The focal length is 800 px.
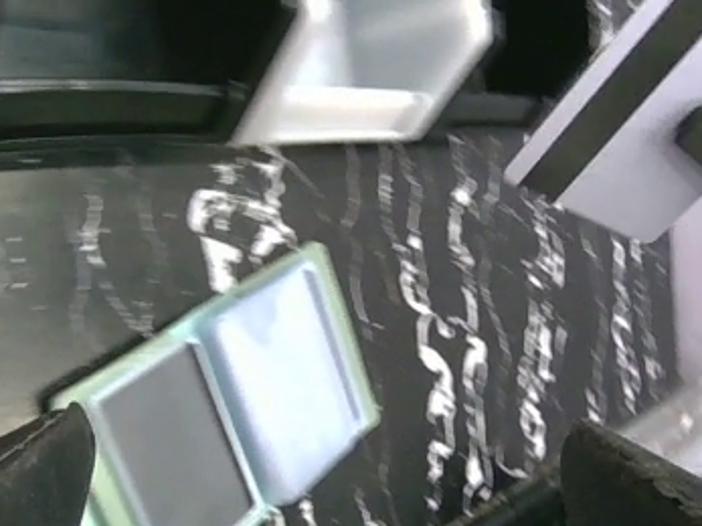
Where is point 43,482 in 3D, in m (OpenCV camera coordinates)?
(-0.049, 0.035, 0.121)

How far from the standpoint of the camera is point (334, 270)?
410 millimetres

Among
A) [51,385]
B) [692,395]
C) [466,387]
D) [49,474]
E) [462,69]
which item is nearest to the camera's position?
[49,474]

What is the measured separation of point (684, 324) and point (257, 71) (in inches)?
23.62

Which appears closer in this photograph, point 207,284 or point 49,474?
point 49,474

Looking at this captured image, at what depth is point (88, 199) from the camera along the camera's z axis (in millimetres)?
310

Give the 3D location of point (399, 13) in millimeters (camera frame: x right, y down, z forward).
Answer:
(24, -121, 399)

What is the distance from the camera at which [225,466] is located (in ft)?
1.118

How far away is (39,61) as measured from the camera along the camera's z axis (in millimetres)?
297

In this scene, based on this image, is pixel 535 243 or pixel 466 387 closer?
pixel 466 387

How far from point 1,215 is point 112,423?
8.7 cm

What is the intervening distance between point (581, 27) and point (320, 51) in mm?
168

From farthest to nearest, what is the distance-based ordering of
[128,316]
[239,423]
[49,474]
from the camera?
[239,423]
[128,316]
[49,474]

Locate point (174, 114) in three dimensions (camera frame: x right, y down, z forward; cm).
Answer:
(-6.5, -5.5, 29.7)

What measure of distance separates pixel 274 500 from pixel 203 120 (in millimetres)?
174

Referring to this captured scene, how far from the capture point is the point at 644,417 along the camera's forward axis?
693 millimetres

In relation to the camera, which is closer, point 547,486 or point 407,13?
point 407,13

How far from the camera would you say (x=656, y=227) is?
0.226 meters

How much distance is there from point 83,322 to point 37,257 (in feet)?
0.100

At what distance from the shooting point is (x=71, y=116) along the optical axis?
26.7 centimetres

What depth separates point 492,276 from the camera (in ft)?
1.705

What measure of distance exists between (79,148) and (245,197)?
3.31 inches

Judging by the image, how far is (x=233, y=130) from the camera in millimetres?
320
